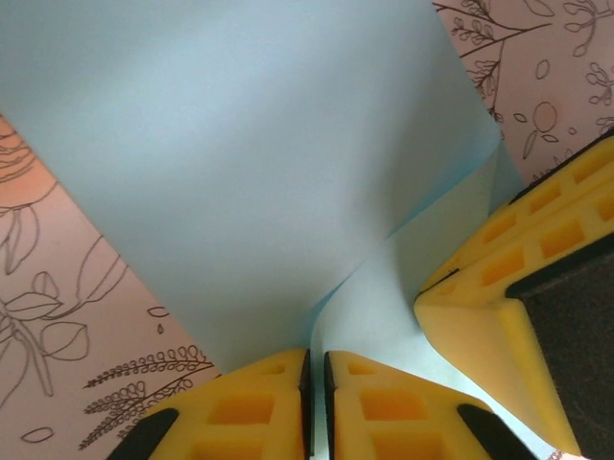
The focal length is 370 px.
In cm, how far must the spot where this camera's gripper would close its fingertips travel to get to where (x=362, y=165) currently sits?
5.2

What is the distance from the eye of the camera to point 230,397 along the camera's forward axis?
0.228 feet

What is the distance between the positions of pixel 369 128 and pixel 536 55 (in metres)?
0.059

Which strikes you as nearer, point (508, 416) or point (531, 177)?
point (508, 416)

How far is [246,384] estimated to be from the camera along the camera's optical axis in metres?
0.072

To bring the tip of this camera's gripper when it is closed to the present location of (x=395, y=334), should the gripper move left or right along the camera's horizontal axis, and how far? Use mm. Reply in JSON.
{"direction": "right", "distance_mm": 21}

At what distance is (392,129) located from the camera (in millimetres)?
97

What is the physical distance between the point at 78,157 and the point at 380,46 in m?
0.075

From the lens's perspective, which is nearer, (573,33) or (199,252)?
(199,252)

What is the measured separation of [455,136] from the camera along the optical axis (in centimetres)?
10.2

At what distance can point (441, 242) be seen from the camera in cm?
10.2

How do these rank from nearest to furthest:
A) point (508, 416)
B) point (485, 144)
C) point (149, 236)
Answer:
point (508, 416) < point (149, 236) < point (485, 144)

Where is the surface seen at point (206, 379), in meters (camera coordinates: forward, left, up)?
(0.088, 0.024, -0.035)

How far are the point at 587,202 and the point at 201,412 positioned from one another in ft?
0.263

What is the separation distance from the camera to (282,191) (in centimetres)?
8.9

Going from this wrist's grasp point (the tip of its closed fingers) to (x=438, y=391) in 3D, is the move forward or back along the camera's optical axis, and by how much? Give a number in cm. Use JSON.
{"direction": "back", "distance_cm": 2.4}

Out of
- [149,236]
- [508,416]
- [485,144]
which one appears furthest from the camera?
[485,144]

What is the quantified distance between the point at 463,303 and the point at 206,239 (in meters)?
0.057

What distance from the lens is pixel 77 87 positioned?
75mm

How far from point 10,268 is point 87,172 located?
0.080ft

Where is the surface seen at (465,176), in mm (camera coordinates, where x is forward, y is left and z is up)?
(104, -44, 15)

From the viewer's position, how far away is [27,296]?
0.248 feet

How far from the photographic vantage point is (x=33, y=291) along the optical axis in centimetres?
7.6

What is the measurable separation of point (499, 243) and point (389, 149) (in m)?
0.035

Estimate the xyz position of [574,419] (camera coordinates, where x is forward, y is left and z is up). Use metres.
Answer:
(0.066, -0.047, -0.034)

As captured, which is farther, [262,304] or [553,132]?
[553,132]

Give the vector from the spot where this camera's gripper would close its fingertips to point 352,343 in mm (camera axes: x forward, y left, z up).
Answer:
(2, -9, 5)
